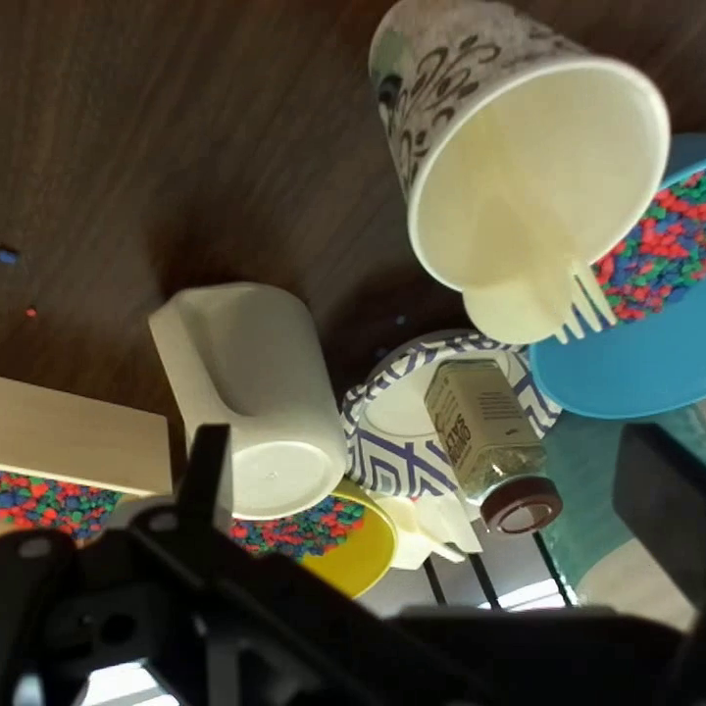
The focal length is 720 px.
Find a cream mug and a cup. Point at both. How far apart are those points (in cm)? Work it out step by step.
Cream mug: pixel (260, 382), depth ~ 34.9 cm
Cup: pixel (435, 93), depth ~ 24.2 cm
Gap in the image plane ~ 12.0 cm
Depth gap = 34.9 - 24.2 = 10.7 cm
Total distance = sqrt(gap in the image plane**2 + depth gap**2) = sqrt(12.0**2 + 10.7**2) = 16.1 cm
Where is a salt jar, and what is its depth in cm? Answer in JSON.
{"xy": [485, 422], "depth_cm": 42.6}
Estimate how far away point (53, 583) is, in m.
0.100
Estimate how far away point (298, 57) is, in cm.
31.8
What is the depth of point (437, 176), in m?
0.260
